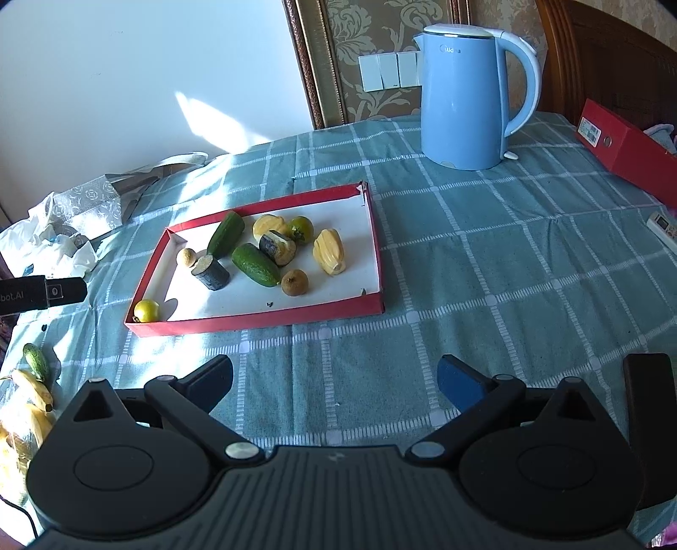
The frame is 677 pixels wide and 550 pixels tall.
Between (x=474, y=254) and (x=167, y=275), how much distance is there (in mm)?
418

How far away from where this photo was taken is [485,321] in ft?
0.96

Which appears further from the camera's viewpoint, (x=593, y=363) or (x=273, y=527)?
(x=593, y=363)

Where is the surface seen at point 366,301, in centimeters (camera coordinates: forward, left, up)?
(30.0, -2.9, -1.8)

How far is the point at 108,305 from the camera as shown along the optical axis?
0.41 meters

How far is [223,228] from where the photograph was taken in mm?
413

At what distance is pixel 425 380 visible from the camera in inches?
10.58

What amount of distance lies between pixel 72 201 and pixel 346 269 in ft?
2.00

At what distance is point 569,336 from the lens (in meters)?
0.26

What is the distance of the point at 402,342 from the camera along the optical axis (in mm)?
297

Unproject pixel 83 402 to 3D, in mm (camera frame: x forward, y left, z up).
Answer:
(62, 69, -33)

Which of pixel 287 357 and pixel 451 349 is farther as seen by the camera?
pixel 287 357

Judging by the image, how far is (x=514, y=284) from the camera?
0.31 m

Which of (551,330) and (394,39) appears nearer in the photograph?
(551,330)

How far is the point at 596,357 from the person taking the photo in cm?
23.6

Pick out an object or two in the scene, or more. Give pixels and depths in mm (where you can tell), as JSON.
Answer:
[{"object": "green tomato", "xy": [147, 311], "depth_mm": 344}, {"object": "red-walled tray", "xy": [262, 320], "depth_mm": 315}, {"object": "remote", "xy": [664, 226]}, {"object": "blue kettle", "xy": [470, 93], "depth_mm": 376}, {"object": "red box", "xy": [622, 148]}]

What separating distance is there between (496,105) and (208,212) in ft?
1.64

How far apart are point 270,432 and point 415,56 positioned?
0.75m
